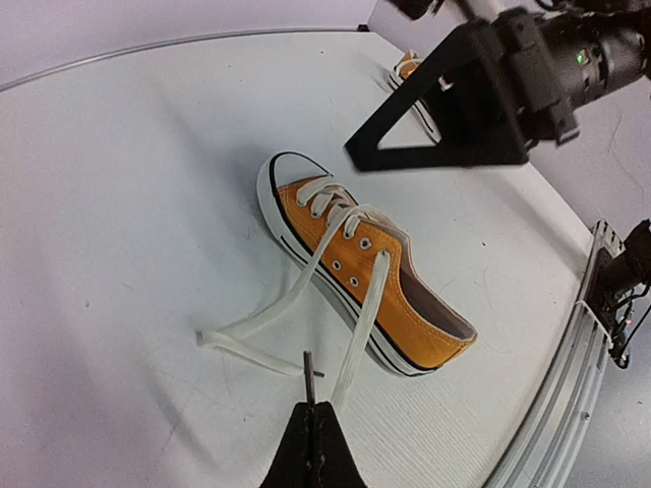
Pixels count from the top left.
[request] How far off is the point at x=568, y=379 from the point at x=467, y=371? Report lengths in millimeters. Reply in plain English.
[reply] Going straight from the point at x=467, y=371 to the point at x=568, y=379 covers 163 millimetres.
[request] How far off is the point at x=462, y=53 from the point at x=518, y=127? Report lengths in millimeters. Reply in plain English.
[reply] Going straight from the point at x=518, y=127 to the point at x=462, y=53 covers 40 millimetres.
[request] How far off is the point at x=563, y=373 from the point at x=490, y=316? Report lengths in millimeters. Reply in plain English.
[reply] Going straight from the point at x=490, y=316 to the point at x=563, y=373 covers 129 millimetres.
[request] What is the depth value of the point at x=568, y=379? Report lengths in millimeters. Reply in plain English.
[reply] From the lens, the point at x=568, y=379 is about 320 millimetres away.
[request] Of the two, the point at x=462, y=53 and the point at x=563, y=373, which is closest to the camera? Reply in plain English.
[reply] The nearer to the camera, of the point at x=462, y=53 and the point at x=563, y=373, is the point at x=462, y=53.
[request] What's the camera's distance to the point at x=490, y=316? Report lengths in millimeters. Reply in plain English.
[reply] From the viewpoint of this photo, the point at x=490, y=316 is 350 millimetres away.
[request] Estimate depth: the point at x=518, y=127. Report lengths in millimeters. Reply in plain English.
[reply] The point at x=518, y=127 is at a depth of 128 millimetres.
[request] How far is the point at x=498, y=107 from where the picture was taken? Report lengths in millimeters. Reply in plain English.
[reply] The depth of the point at x=498, y=107 is 127 millimetres.
